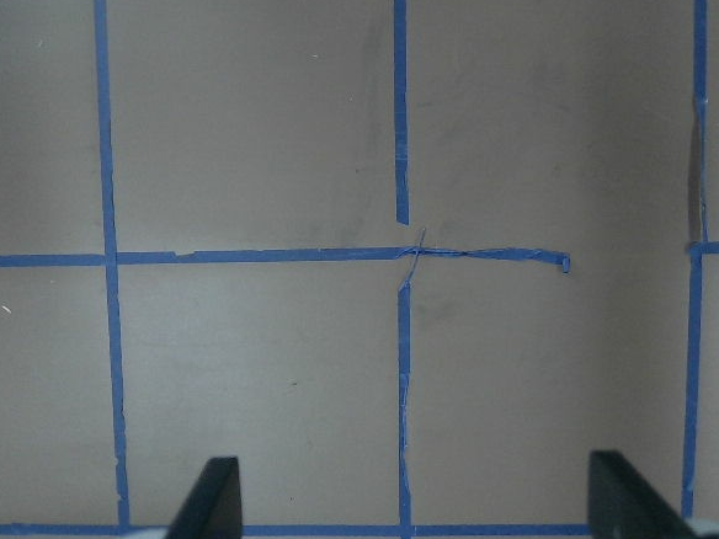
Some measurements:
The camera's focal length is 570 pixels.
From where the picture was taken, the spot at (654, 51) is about 0.45 m away.
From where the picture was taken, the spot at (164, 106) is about 0.47 m away.
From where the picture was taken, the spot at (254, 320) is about 0.48 m away.
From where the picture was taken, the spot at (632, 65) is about 0.45 m away.
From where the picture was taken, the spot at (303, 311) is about 0.48 m away.
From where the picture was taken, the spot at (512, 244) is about 0.46 m away.
